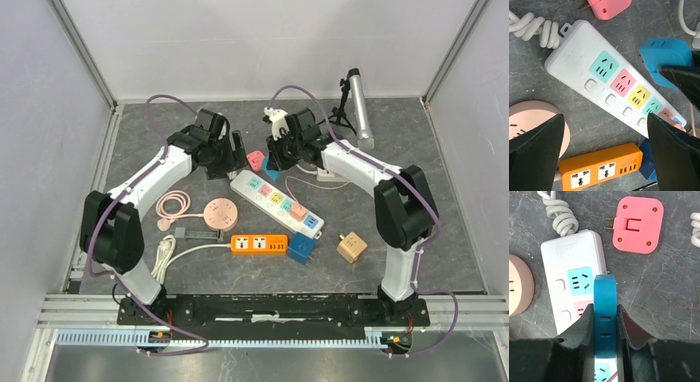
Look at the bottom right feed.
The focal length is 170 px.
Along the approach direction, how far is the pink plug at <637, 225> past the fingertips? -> approx. 11.0cm
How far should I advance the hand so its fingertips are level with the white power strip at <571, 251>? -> approx. 9.3cm
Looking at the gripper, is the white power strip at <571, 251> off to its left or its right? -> left
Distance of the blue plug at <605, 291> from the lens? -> approx. 12.2cm
